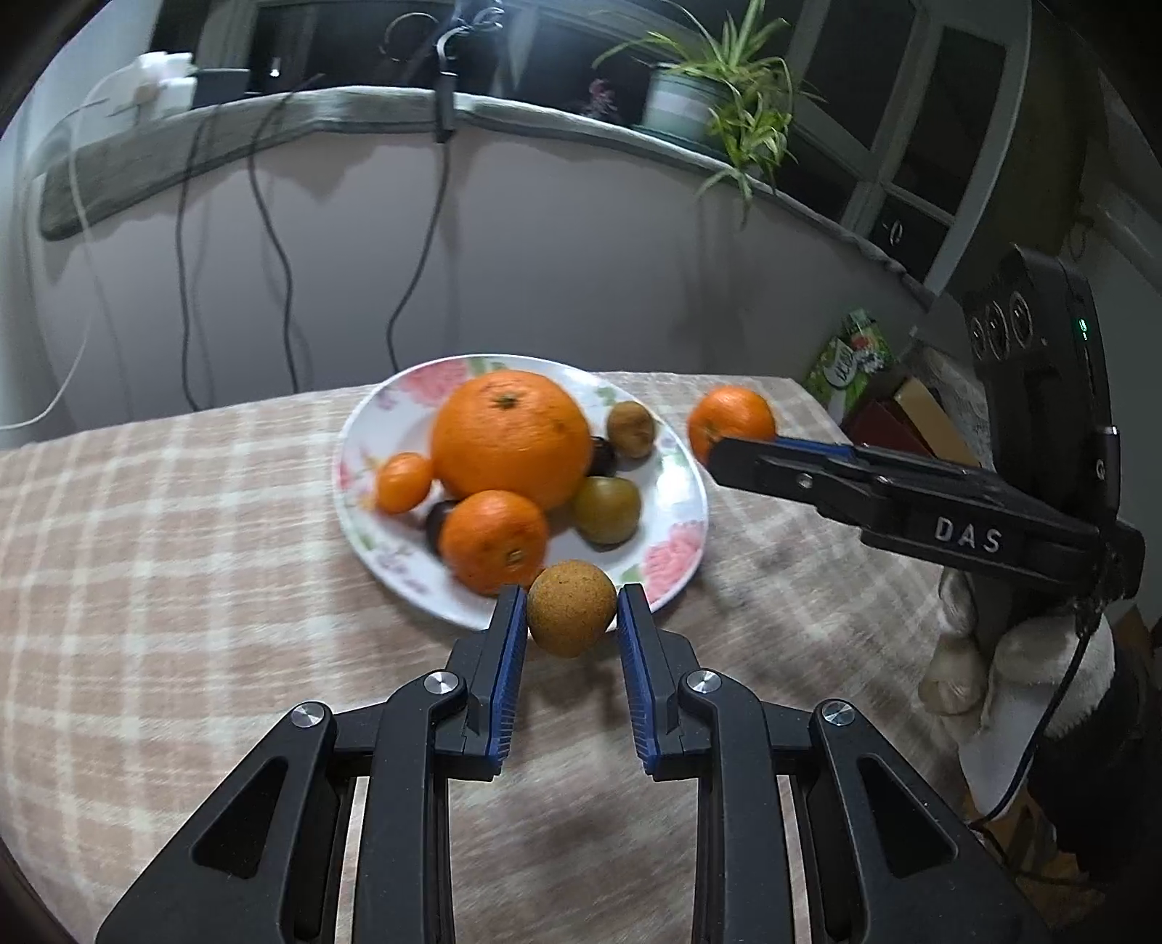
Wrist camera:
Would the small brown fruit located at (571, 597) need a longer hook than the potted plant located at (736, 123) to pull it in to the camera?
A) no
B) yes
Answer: A
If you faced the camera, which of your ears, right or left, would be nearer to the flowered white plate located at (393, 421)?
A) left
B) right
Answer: B
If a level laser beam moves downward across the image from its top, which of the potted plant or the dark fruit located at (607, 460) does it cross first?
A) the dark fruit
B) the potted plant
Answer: B
